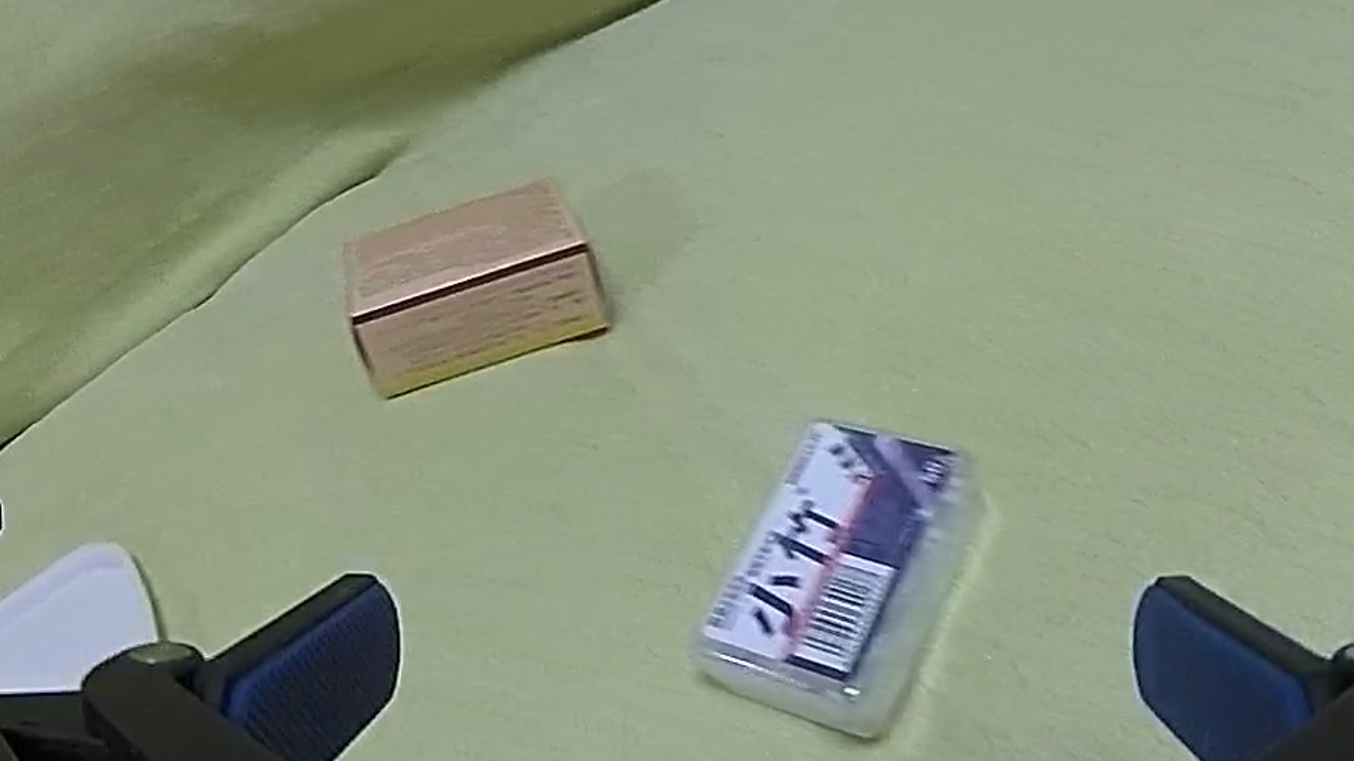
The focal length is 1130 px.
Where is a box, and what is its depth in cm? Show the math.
Location: (490, 280)
Opposite edges: (350, 324), (590, 249)
Size in pixels = √((590 - 350)² + (324 - 249)²) = 251 px
True size ≈ 10.7 cm
Depth = focal length · true size / size in pixels = 1130 · 10.7 / 251 = 48.2 cm
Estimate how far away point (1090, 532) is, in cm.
31.6
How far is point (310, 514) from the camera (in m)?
0.43
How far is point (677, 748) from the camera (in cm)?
30.9
